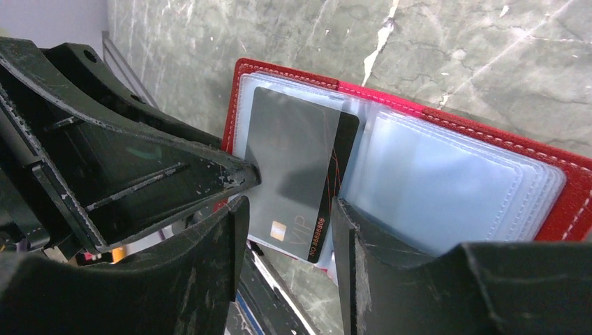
(1) What is the separation between the fingertips and the wallet? Answer in inches. Round it.
Solution: roughly 3 in
